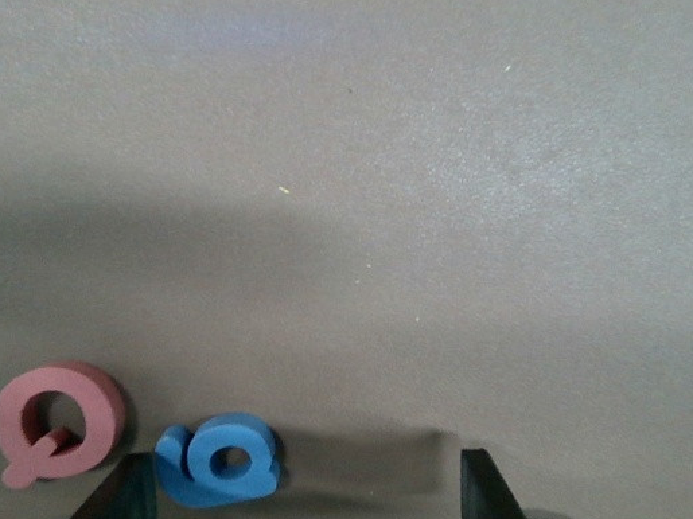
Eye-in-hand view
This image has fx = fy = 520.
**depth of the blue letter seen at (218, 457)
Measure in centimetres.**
15 centimetres.

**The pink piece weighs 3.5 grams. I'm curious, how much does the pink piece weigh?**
3.5 grams

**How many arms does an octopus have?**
An octopus has eight arms.

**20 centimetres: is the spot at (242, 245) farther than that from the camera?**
Nope.

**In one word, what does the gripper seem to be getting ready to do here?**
Grasping

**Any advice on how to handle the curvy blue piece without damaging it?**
Hold it gently by its outer edges, since it looks like it could be soft.

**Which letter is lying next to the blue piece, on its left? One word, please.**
Q

